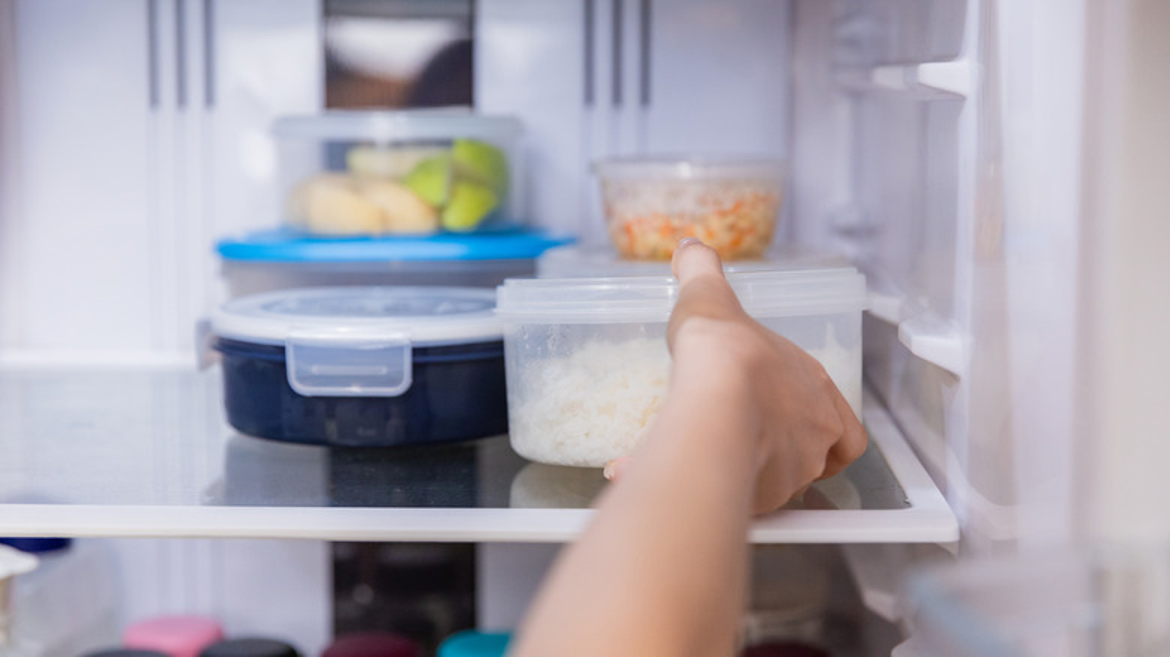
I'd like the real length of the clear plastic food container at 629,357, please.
About 162 millimeters, I think.
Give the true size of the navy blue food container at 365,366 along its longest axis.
I'd guess 134 millimeters.
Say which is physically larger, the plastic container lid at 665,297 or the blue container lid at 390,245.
the blue container lid
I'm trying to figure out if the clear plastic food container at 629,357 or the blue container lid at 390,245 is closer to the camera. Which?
the clear plastic food container
